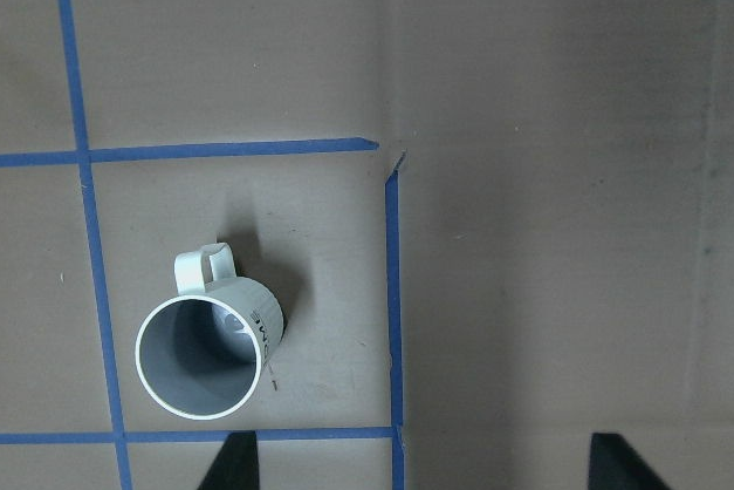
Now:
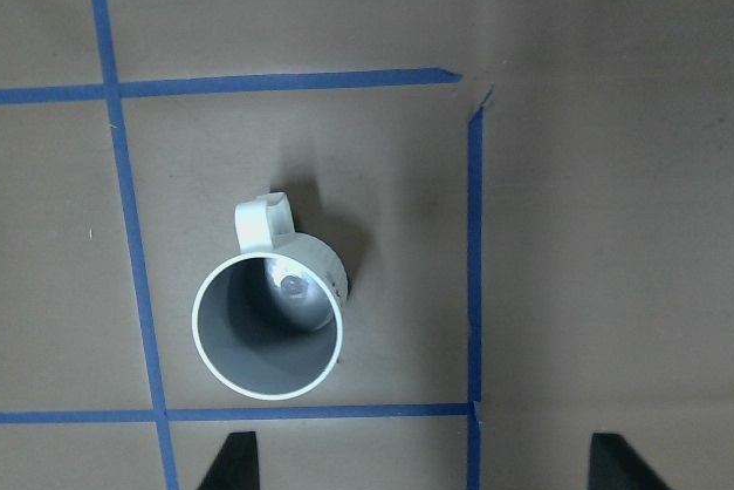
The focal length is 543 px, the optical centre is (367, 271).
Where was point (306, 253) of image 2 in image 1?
[237, 295]
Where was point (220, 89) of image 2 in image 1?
[174, 155]
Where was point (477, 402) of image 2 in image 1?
[399, 426]
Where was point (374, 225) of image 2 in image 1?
[306, 270]
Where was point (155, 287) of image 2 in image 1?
[116, 323]
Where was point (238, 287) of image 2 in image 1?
[185, 324]
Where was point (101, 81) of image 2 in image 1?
[74, 148]
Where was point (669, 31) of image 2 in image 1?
[549, 109]
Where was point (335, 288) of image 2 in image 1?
[259, 325]
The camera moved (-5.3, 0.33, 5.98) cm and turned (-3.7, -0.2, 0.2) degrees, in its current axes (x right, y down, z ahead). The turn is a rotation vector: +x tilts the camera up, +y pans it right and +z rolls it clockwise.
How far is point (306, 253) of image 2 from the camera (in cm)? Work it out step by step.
Same point in image 1: (237, 295)
Lens distortion: small
Corrected for the turn = (237, 295) rotated by (3.7, 0.2, -0.2) degrees = (239, 260)
Parallax in x = 239 - 306 = -67 px
Pixels from centre = 239 - 367 = -128 px
Depth = (focal length × move right - pixels from centre × move ahead) / parallax = (543 × (-5.3) - (-128) × 5.98) / (-67) = (-2877.9 - (-765.44)) / (-67) = -2112.46 / (-67) = 31.5 cm
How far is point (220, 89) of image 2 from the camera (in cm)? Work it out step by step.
Same point in image 1: (174, 155)
Lens distortion: small
Corrected for the turn = (174, 155) rotated by (3.7, 0.2, -0.2) degrees = (173, 119)
Parallax in x = 173 - 220 = -47 px
Pixels from centre = 173 - 367 = -194 px
Depth = (focal length × move right - pixels from centre × move ahead) / parallax = (543 × (-5.3) - (-194) × 5.98) / (-47) = (-2877.9 - (-1160.12)) / (-47) = -1717.78 / (-47) = 36.5 cm
